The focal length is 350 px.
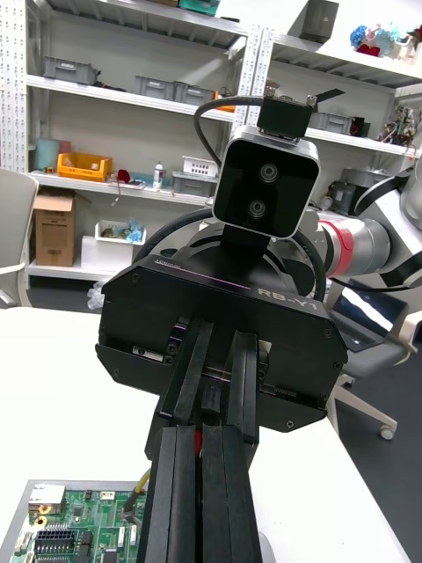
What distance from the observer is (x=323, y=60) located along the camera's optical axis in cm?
239.3

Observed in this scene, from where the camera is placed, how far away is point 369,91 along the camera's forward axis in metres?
2.735

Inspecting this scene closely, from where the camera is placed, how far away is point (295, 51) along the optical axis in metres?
2.290

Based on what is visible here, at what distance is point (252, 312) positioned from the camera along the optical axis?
0.153 meters

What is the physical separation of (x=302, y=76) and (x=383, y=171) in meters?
0.963

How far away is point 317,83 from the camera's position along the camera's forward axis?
104.53 inches

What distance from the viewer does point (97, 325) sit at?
2.802 ft

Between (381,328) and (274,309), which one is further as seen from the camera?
(381,328)

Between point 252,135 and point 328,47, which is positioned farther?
point 328,47

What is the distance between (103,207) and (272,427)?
106.19 inches

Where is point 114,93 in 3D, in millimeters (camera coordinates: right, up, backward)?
(-565, 1132, -2075)

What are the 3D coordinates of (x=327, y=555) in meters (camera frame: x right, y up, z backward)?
(0.151, -0.348, -0.431)

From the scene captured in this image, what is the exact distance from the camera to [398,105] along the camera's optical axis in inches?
109.04

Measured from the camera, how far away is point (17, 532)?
26.6 cm

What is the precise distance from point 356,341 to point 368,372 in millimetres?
188

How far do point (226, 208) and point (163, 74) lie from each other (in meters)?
2.777

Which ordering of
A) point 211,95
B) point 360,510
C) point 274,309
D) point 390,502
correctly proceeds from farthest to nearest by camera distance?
point 211,95, point 390,502, point 360,510, point 274,309

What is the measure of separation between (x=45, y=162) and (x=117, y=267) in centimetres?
86.3

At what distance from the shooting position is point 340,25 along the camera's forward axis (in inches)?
95.00

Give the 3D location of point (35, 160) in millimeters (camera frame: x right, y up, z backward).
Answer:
(-1185, 823, -2354)

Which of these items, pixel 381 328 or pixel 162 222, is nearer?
pixel 381 328

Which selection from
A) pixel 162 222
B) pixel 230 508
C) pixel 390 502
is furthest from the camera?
pixel 162 222

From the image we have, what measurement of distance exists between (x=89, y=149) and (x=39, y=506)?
2.708m
